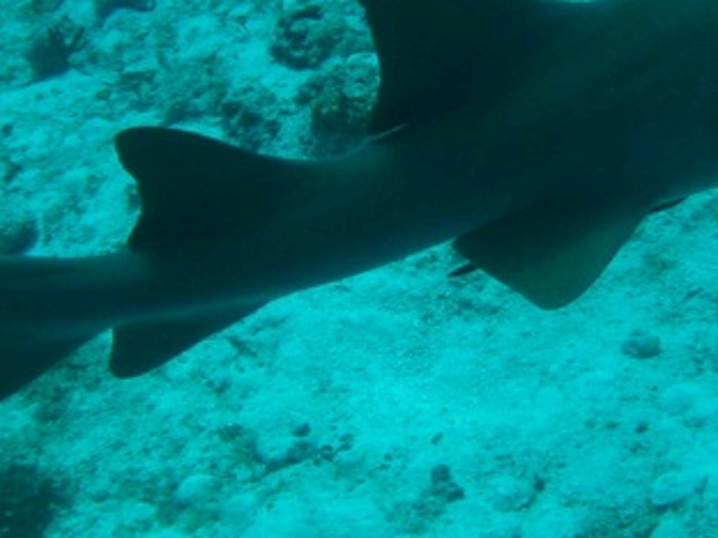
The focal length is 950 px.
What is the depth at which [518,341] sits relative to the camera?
4.99 meters

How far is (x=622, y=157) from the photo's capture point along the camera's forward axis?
256cm

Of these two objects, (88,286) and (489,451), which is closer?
(88,286)

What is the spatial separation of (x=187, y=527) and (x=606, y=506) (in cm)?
211

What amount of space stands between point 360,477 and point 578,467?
3.58 feet

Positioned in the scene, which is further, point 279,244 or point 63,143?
point 63,143

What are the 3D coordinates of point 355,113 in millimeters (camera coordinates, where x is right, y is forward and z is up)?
(-14, 5764, 955)

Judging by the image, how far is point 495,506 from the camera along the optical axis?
14.7ft

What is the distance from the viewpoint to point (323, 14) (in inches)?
261

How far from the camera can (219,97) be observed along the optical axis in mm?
6571

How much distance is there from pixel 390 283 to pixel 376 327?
0.30 metres

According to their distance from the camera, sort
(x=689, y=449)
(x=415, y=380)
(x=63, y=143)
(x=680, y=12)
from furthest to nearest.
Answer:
(x=63, y=143)
(x=415, y=380)
(x=689, y=449)
(x=680, y=12)

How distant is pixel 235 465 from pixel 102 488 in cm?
80

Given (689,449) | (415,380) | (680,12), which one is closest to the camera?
(680,12)

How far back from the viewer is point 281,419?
5.16 metres

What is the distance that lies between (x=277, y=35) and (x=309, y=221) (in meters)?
4.37

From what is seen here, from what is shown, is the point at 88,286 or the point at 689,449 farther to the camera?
the point at 689,449

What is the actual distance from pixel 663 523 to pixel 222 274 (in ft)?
8.19

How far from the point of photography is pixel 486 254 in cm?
275

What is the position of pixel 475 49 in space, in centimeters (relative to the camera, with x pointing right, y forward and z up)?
(31, 247, 58)

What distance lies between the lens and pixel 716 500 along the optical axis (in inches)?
160

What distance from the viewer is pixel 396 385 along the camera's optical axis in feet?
16.7

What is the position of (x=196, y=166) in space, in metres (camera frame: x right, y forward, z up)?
(-0.42, 2.51, 0.27)
